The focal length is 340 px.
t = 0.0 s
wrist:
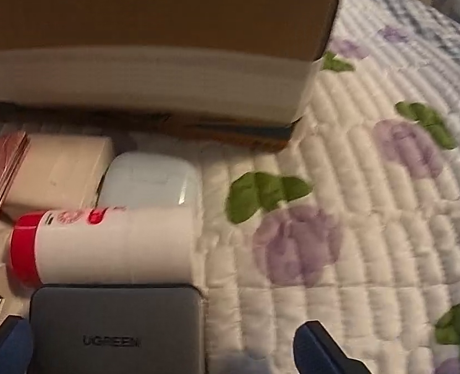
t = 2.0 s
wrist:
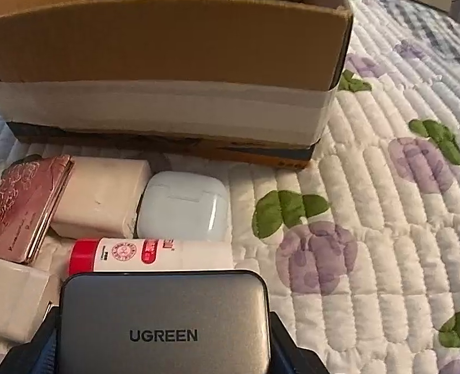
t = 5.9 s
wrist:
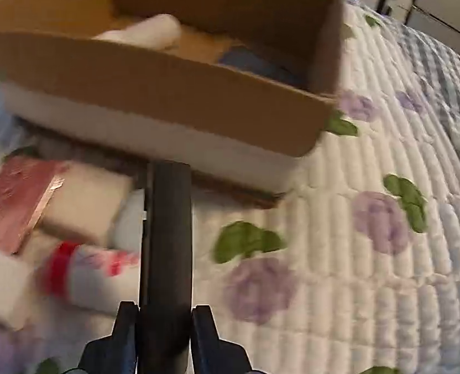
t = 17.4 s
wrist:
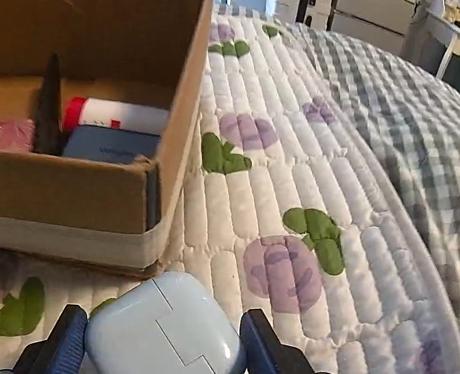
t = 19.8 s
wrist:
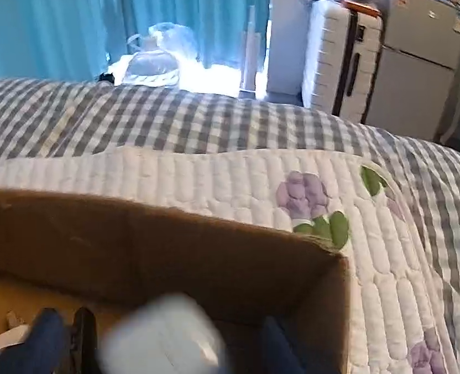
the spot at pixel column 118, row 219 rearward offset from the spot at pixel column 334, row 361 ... 2.8 cm
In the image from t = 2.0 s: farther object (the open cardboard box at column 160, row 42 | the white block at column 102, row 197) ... the white block
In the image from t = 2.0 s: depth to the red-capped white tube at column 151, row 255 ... 14.7 cm
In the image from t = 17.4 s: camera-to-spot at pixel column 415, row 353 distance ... 13.4 cm
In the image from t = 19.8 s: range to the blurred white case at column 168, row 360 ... 12.0 cm
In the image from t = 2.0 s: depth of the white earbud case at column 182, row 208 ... 18.1 cm
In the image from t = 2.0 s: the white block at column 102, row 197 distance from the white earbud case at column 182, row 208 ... 4.5 cm
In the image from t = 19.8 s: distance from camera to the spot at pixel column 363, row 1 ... 124.0 cm
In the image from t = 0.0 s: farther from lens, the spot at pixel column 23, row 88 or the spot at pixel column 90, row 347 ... the spot at pixel column 23, row 88
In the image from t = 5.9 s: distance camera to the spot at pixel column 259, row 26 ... 30.8 cm
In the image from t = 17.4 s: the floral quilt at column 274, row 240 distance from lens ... 19.6 cm
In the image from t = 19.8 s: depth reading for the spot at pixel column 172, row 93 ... 35.9 cm
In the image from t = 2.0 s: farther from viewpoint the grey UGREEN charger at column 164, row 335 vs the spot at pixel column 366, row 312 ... the spot at pixel column 366, row 312
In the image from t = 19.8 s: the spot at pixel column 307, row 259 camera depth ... 12.6 cm
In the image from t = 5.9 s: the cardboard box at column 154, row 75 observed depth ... 15.2 cm
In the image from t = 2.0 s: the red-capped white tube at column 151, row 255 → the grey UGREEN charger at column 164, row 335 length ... 6.3 cm
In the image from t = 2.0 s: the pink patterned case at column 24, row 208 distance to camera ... 16.7 cm
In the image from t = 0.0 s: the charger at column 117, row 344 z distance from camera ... 10.1 cm
